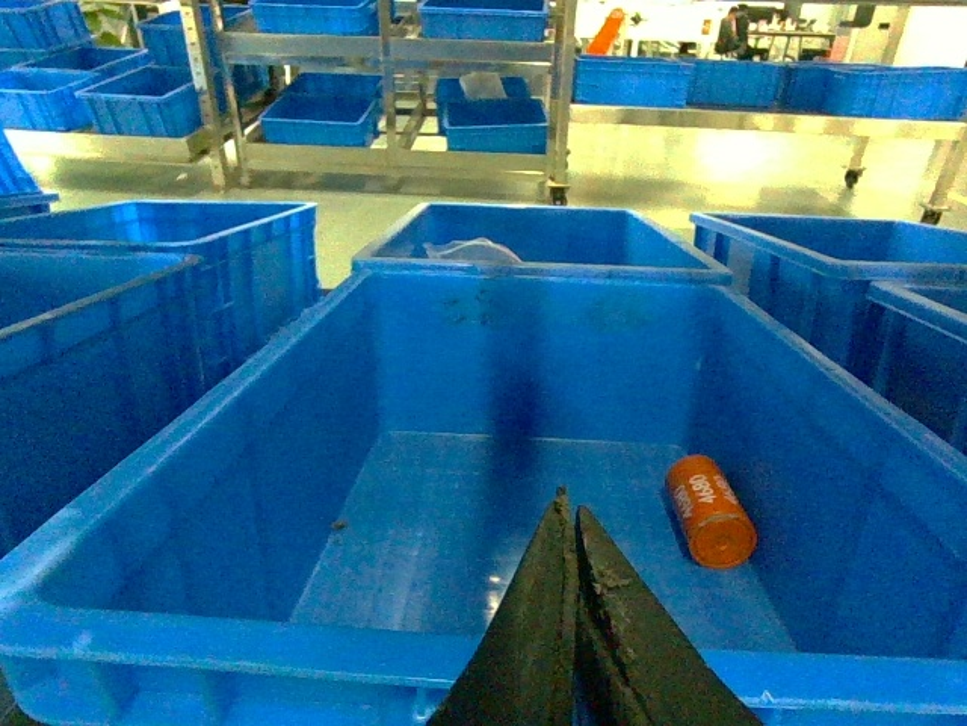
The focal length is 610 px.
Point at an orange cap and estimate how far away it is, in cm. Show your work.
Location: (709, 513)
Edges: (681, 458), (735, 566)
Apparent size = sqrt((735 - 681)^2 + (566 - 458)^2) = 121 px
True size: about 8.8 cm
Distance = focal length * true size / apparent size = 610 * 8.8 / 121 = 44.4 cm
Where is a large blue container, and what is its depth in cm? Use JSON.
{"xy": [228, 643], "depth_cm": 14.7}
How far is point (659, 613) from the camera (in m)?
0.076
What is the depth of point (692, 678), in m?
0.066
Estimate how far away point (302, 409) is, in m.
0.365
